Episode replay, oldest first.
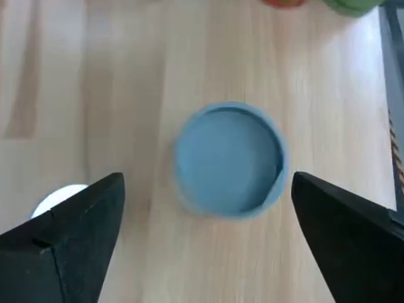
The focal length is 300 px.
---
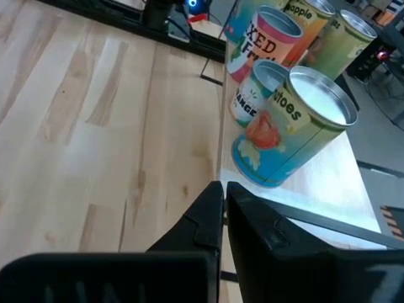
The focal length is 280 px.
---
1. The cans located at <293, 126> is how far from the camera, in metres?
0.215
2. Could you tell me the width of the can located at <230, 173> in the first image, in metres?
0.063
